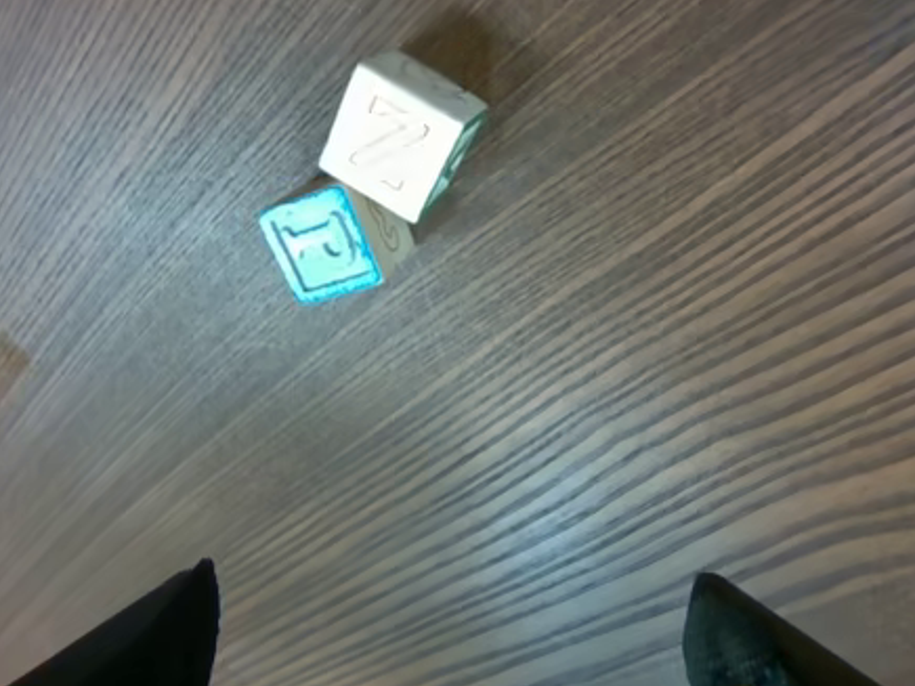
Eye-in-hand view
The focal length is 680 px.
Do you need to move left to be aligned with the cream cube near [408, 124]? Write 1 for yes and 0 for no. 1
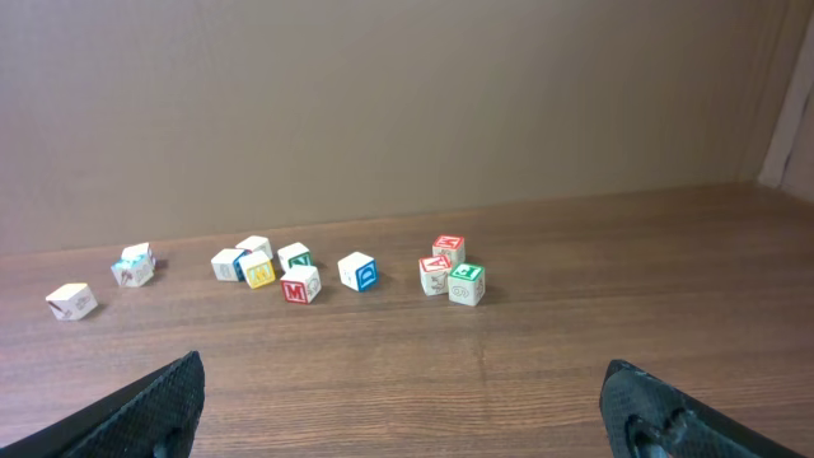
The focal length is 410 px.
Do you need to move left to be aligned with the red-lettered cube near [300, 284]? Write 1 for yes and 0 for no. 1
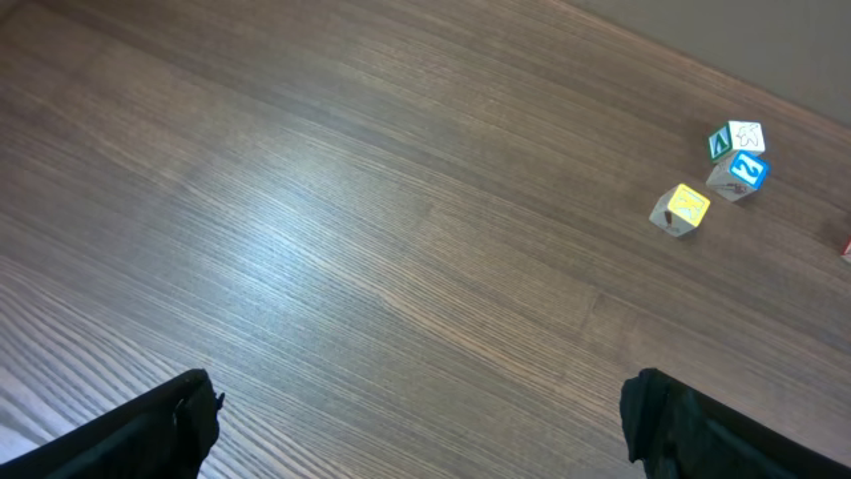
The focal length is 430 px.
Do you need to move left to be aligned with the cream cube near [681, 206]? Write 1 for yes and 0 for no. 0
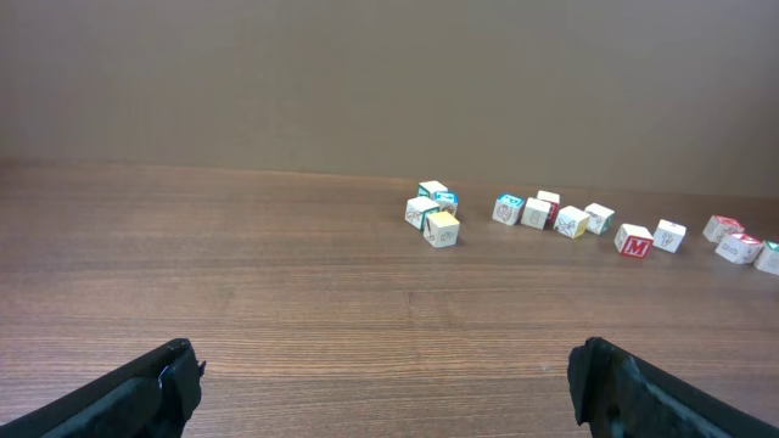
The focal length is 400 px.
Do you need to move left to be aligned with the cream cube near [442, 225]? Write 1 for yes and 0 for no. 0
